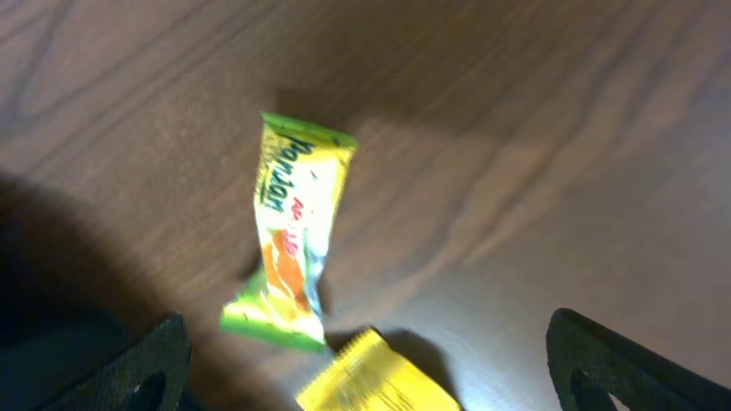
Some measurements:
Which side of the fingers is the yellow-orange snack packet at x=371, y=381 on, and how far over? right: 0.005 m
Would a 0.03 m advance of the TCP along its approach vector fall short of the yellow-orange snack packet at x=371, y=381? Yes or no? yes
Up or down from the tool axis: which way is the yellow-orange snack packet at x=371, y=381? down
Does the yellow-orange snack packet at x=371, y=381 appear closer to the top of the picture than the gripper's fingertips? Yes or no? no
